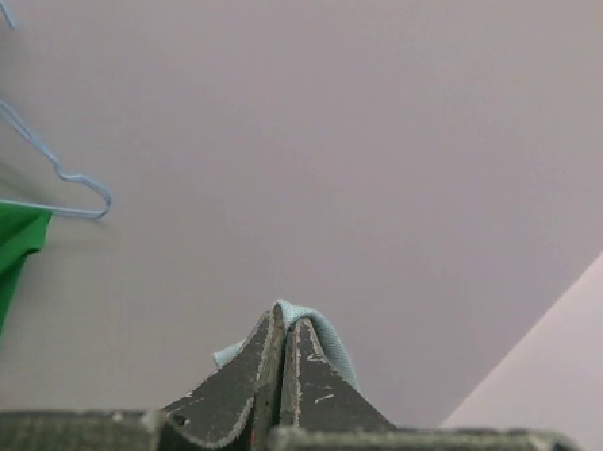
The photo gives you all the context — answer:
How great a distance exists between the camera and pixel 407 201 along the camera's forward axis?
817 millimetres

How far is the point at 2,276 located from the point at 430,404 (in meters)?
0.823

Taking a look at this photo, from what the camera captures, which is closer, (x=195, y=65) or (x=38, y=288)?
(x=195, y=65)

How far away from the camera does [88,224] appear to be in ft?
2.311

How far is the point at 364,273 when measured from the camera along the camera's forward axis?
863mm

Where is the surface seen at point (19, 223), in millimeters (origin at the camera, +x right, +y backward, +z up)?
(-330, -623, 2)

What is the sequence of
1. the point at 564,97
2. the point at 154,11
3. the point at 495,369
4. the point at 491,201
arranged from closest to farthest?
the point at 154,11 → the point at 564,97 → the point at 491,201 → the point at 495,369

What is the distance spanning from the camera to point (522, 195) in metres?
0.861

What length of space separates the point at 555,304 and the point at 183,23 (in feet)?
2.757

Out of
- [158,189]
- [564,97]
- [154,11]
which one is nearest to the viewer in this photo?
[154,11]

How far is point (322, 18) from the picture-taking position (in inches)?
25.81

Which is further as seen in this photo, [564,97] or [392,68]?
[564,97]

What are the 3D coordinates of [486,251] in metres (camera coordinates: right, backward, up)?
(0.318, -0.904, -0.046)

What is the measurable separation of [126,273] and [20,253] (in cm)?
15.3

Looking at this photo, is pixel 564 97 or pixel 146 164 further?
pixel 564 97

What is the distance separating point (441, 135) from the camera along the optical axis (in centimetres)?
77.2

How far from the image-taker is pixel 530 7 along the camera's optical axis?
702 mm

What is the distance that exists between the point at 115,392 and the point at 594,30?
0.894 metres

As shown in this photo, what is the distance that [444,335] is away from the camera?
3.223ft

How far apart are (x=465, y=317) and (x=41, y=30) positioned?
2.632ft

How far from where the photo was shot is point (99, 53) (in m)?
0.614

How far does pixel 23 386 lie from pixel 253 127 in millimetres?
527

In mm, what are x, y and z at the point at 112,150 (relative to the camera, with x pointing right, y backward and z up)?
(-234, -667, 92)
